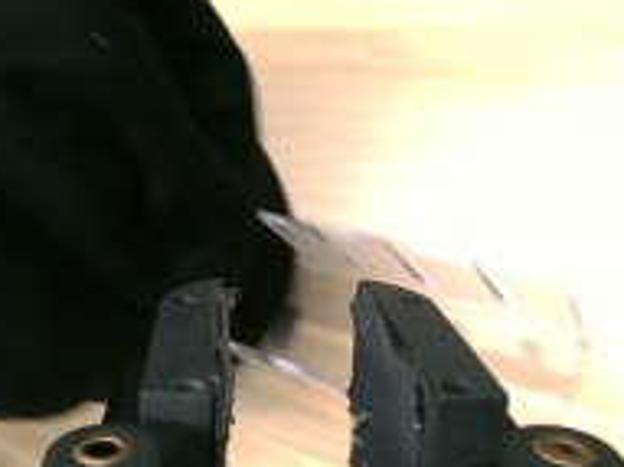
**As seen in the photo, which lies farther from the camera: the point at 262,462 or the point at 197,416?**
the point at 262,462

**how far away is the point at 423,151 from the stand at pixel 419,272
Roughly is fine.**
3 inches

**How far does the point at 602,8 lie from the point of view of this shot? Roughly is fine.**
16 inches

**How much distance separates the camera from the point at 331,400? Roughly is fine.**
14 inches

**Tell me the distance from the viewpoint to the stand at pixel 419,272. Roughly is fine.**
15 inches

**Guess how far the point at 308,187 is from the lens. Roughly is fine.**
17 inches

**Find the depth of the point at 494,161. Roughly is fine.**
15 inches

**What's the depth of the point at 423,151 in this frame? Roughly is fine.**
16 inches

